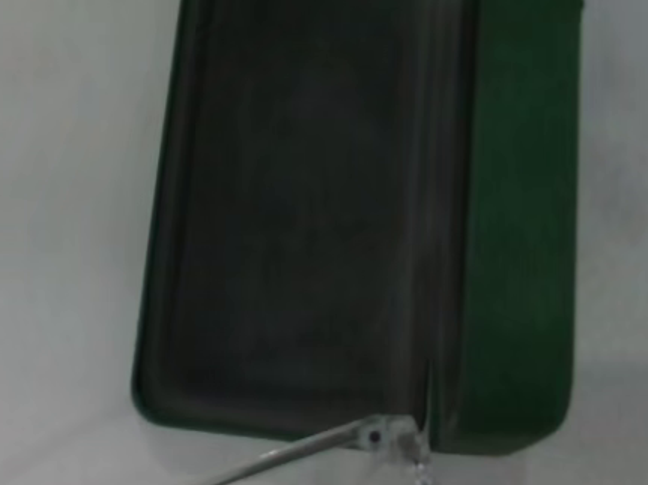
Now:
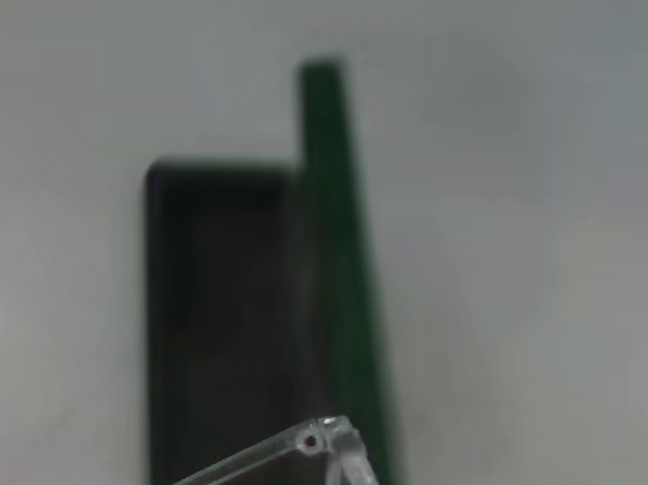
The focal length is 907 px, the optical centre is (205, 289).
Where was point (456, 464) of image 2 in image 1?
[601, 335]
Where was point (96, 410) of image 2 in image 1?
[92, 179]
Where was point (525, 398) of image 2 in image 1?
out of view
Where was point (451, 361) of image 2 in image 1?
[629, 184]
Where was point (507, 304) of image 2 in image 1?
out of view
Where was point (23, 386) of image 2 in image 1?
out of view
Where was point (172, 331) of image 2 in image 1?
[220, 78]
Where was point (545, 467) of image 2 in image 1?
out of view
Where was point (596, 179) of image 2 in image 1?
out of view
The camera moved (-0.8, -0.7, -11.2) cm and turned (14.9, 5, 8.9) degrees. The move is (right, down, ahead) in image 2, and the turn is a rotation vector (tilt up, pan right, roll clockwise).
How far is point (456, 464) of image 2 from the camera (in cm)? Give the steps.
Same point in image 1: (601, 335)
Lens distortion: small
Corrected for the turn = (601, 335) rotated by (-14.9, -5, -8.9) degrees = (544, 516)
Disparity in x = 544 - 456 = 88 px
Pixels from centre = 544 - 205 = 339 px
Depth = (focal length · move right - pixels from centre · move ahead) / disparity = (907 · (-0.8) - 339 · (-11.2)) / 88 = (-725.6 - (-3796.8)) / 88 = 3071.2 / 88 = 34.9 cm
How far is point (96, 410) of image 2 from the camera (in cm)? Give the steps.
Same point in image 1: (92, 179)
Lens distortion: small
Corrected for the turn = (92, 179) rotated by (-14.9, -5, -8.9) degrees = (12, 441)
Disparity in x = 12 - 96 = -84 px
Pixels from centre = 12 - 205 = -193 px
Depth = (focal length · move right - pixels from centre · move ahead) / disparity = (907 · (-0.8) - (-193) · (-11.2)) / (-84) = (-725.6 - 2161.6) / (-84) = -2887.2 / (-84) = 34.4 cm
